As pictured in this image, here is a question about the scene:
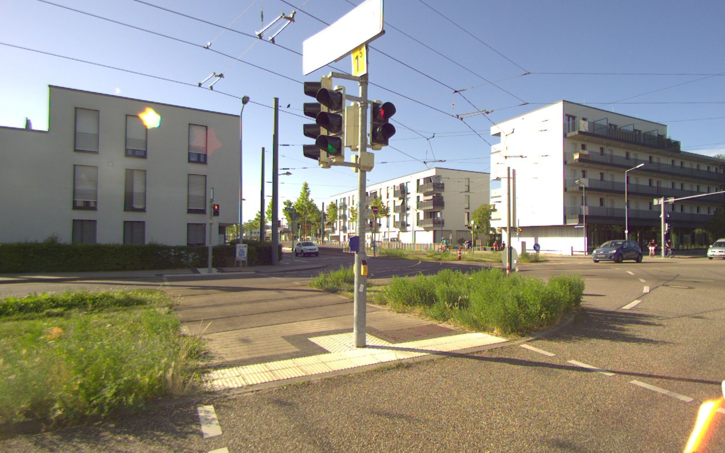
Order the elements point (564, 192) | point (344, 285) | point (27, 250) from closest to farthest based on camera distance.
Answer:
1. point (344, 285)
2. point (27, 250)
3. point (564, 192)

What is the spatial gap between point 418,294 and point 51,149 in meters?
21.6

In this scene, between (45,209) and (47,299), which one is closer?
(47,299)

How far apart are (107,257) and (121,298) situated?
11904mm

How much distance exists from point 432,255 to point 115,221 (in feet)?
67.7

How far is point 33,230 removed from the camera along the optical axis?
64.4ft

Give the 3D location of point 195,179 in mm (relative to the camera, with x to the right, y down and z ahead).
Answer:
(-10150, -2742, 23597)

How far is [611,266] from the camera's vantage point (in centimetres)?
1678

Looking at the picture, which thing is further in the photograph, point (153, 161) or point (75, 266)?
point (153, 161)

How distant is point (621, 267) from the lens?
16.2 m

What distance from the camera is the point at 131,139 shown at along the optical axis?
22012mm

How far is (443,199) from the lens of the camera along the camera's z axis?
6569 centimetres

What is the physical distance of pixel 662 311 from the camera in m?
7.23

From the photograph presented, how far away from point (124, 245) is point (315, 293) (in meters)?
12.9

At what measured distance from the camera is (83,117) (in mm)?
20914

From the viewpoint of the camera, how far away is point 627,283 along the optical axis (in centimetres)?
1077

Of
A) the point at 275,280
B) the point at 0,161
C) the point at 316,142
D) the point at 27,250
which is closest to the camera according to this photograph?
the point at 316,142

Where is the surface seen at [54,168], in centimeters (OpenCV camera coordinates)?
(-1587, -287, 2010)

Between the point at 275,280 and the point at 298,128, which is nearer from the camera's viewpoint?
the point at 298,128

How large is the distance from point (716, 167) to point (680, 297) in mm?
67996

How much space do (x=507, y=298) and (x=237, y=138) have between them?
22.4 meters

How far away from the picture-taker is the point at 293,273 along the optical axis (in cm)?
1556

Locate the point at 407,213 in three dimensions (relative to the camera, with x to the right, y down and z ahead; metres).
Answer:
(8.44, -2.41, 72.39)
